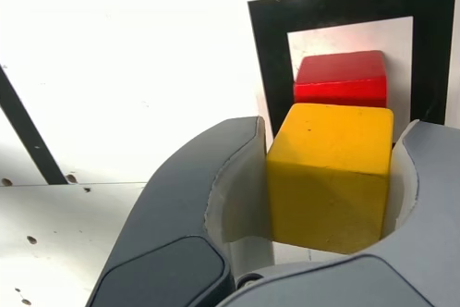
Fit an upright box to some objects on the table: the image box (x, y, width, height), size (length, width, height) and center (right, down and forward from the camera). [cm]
- red cube: [294, 51, 93, 56]; [3.9, 1.3, 4.2]; [5.2, -3.8, 16.8] cm

